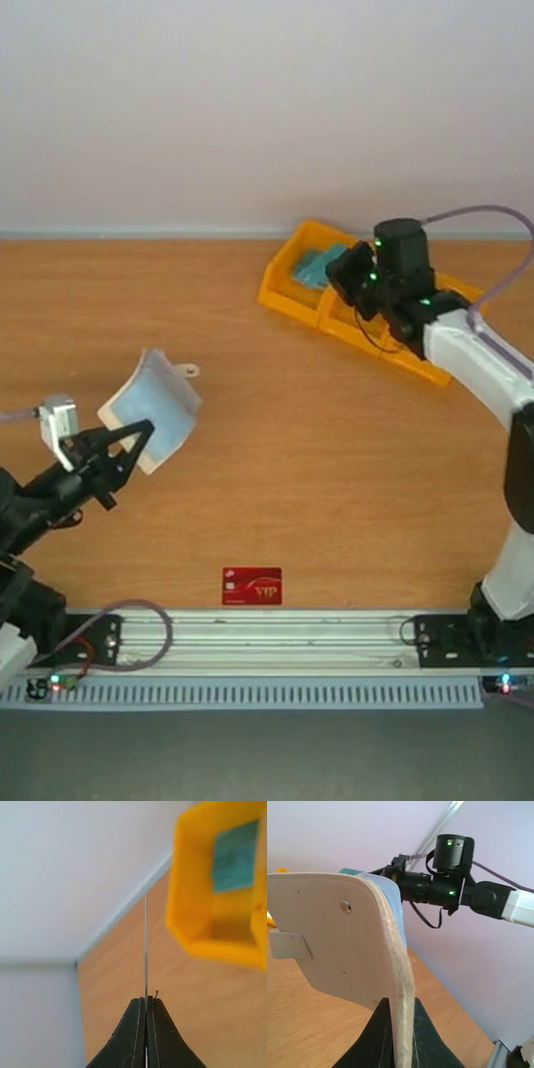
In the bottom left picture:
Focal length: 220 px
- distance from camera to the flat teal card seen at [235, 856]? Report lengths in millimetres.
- 262 mm
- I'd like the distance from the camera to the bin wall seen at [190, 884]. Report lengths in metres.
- 0.285 m
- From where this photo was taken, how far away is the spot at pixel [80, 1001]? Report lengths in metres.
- 0.711 m
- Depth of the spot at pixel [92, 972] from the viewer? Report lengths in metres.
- 0.649 m
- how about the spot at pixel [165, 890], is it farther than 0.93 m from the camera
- No
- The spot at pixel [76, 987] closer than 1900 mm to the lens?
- Yes
